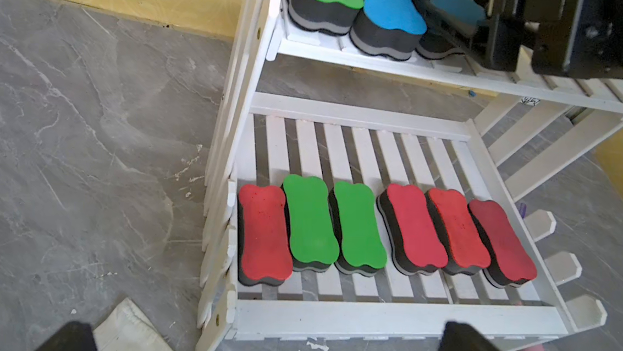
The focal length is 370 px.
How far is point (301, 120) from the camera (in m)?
0.379
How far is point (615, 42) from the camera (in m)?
0.148
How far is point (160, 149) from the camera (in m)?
0.474
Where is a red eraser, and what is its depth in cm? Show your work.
Pixel: (264, 255)
Edge pixels: (264, 187), (266, 283)
Apparent size = √((266 - 264)² + (283 - 187)²) = 96 px
Actual size ≈ 6.8 cm
Distance = focal length × actual size / apparent size = 370 × 6.8 / 96 = 26.2 cm
